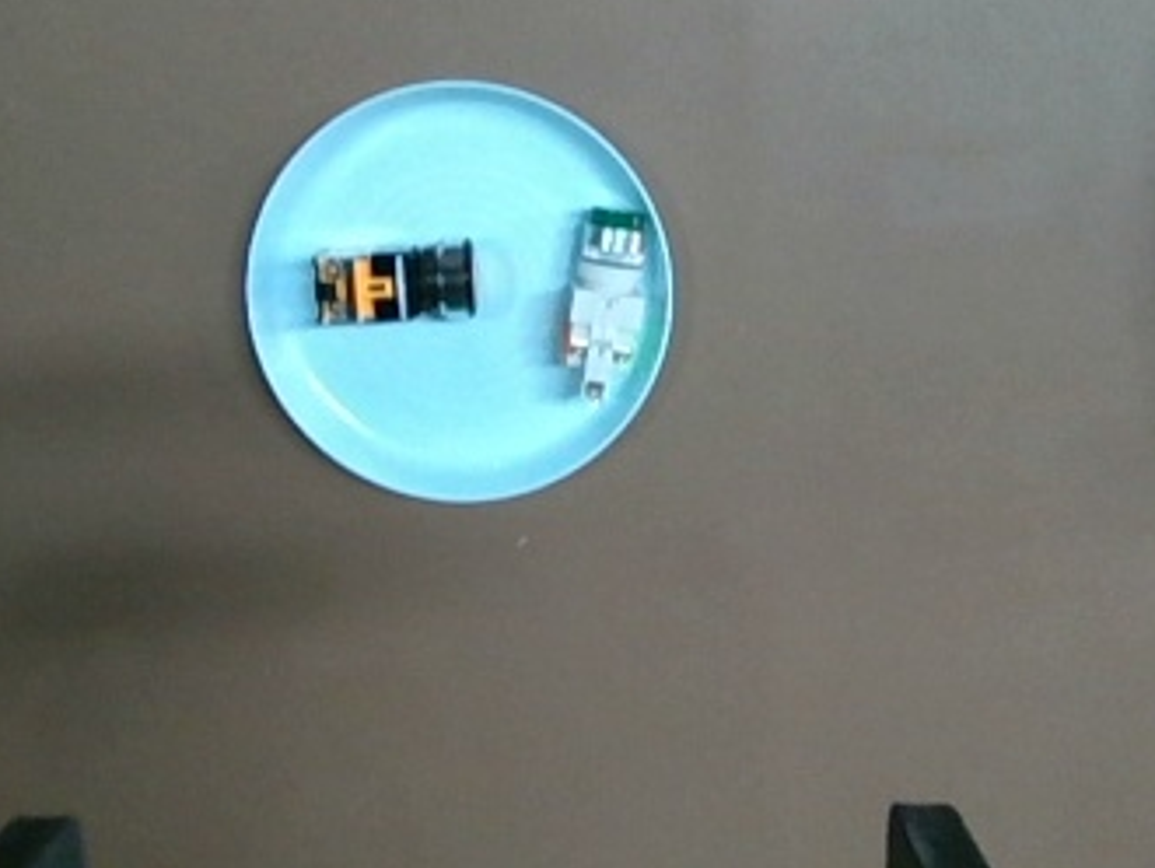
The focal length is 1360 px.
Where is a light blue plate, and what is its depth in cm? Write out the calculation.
Location: (456, 414)
Edges: (246, 290), (670, 290)
Apparent span = 670 - 246 = 424 px
True span ≈ 18.6 cm
Distance = focal length · true span / apparent span = 1360 · 18.6 / 424 = 59.7 cm
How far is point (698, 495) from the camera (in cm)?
62.6
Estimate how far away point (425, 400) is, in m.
0.612
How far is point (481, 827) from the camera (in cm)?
65.7
